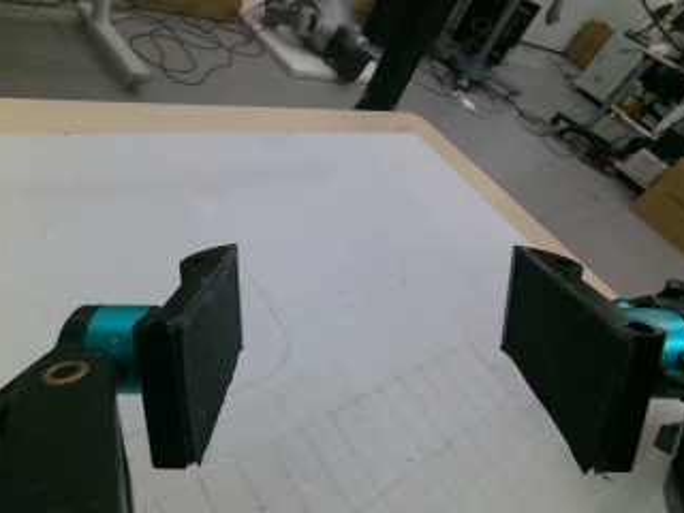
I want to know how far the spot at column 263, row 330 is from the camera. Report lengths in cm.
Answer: About 27.8 cm.
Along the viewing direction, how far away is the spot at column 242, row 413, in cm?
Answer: About 23.6 cm from the camera.
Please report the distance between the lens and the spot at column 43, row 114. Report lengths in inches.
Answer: Maybe 13.4 in.
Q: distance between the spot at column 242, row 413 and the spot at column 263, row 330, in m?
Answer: Straight line: 0.056 m.
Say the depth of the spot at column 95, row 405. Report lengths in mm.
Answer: Roughly 58 mm.
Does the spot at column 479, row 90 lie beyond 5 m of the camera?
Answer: No.
